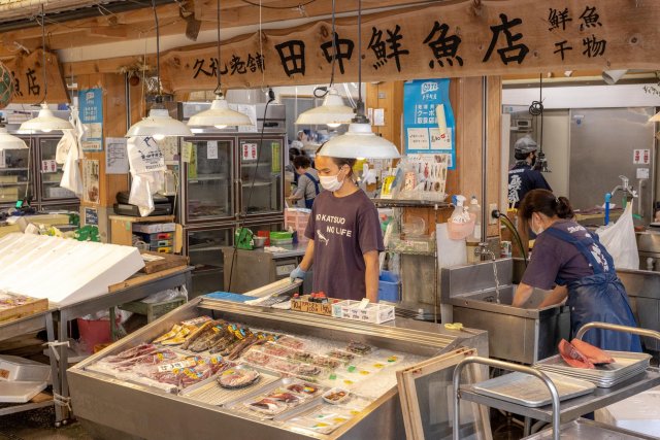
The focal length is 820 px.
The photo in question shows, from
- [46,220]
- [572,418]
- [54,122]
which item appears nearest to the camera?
[572,418]

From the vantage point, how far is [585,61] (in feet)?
17.3

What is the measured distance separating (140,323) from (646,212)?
7.71 meters

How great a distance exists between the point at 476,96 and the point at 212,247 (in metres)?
4.78

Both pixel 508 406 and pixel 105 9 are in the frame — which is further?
pixel 105 9

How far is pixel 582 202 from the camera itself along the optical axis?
12.4 meters

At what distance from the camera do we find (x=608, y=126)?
1198 centimetres

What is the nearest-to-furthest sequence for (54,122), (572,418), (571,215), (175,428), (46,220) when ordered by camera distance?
(572,418)
(175,428)
(571,215)
(54,122)
(46,220)

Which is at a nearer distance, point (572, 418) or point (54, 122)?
point (572, 418)

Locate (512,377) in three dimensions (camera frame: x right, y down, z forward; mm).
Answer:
(724, 627, 3268)

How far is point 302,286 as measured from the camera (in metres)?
7.45

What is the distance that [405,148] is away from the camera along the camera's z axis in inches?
274

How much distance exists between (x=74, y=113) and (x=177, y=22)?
1.38 meters

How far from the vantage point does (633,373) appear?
331 centimetres

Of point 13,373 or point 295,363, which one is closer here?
point 295,363

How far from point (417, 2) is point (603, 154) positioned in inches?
261

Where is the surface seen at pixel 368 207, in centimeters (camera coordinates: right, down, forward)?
(26, -8, 544)

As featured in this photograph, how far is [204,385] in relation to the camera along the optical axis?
4340mm

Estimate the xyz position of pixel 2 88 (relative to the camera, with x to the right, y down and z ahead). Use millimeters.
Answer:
(-2774, -1118, 6965)

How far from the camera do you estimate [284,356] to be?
457 centimetres

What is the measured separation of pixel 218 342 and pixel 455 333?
1454 millimetres

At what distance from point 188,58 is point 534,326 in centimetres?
451

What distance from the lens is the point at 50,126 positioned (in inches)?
268
